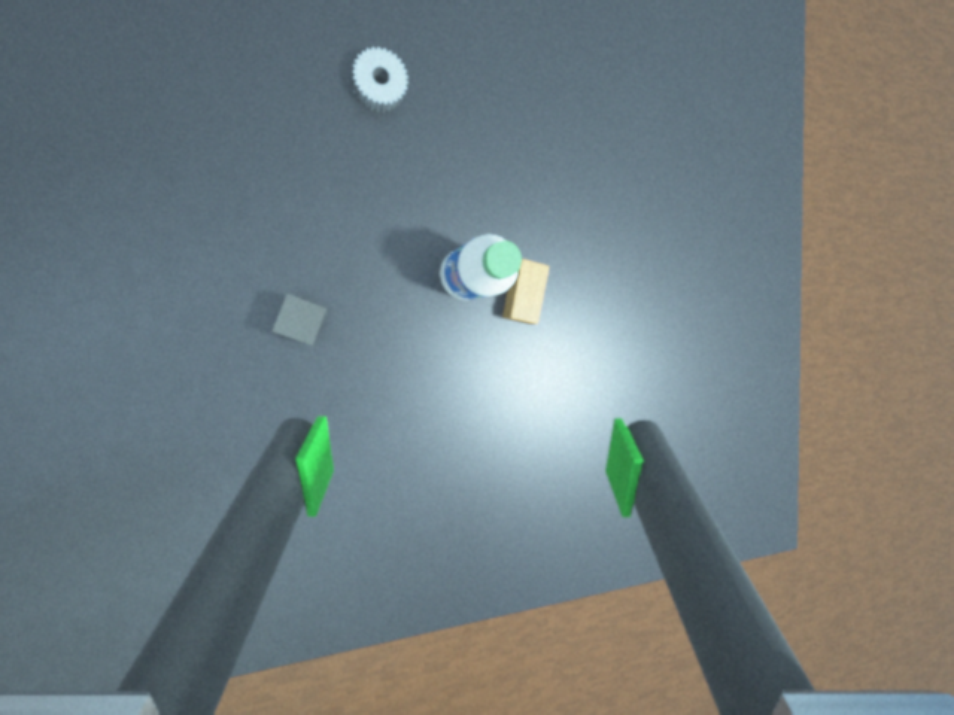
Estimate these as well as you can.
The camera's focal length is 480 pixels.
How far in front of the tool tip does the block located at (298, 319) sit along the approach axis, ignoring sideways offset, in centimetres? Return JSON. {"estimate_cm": 29.3}
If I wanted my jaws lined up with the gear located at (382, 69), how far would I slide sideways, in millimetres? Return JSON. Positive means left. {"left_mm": 82}
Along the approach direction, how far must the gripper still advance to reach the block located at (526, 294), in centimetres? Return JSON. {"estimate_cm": 37.4}
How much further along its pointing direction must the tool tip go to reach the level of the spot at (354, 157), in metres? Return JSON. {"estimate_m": 0.399}
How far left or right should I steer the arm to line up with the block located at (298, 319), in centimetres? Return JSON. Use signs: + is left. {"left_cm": 14.9}
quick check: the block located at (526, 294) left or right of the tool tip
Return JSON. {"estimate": "right"}
